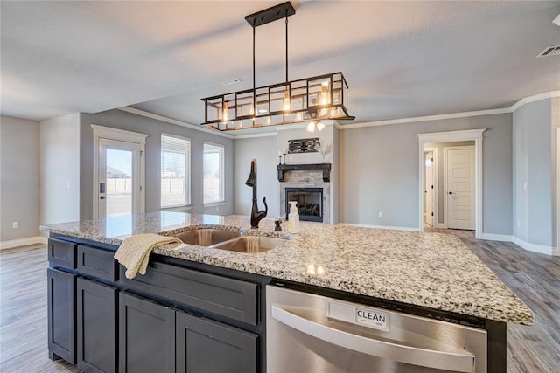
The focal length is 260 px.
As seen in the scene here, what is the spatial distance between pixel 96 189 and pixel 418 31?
16.8ft

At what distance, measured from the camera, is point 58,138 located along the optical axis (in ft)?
15.6

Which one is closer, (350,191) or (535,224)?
(535,224)

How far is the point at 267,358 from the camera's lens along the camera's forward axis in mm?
1030

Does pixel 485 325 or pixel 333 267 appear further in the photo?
pixel 333 267

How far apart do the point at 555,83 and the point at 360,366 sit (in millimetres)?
5044

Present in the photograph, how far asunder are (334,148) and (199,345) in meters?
5.19

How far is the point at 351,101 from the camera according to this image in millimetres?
4496

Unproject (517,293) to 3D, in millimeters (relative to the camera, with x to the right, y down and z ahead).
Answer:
(2514, 1130, 2779)

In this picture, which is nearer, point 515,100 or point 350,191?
point 515,100

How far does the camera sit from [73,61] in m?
2.62

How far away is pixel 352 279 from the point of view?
90 cm

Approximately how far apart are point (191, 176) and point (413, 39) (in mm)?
5261

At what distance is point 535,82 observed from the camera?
145 inches

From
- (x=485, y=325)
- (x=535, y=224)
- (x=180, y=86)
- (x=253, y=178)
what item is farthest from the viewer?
(x=535, y=224)

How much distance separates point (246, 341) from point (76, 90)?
391 cm

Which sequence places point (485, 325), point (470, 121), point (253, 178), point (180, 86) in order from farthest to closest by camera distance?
point (470, 121) → point (180, 86) → point (253, 178) → point (485, 325)

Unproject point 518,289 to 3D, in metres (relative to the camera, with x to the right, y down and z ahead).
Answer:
(2.60, 1.13, 2.86)

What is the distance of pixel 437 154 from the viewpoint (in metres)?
6.88

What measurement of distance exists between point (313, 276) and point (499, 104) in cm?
564

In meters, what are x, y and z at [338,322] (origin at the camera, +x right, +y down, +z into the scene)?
(0.19, 0.46, 0.88)

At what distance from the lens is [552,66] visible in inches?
125

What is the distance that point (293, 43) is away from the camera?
7.38ft
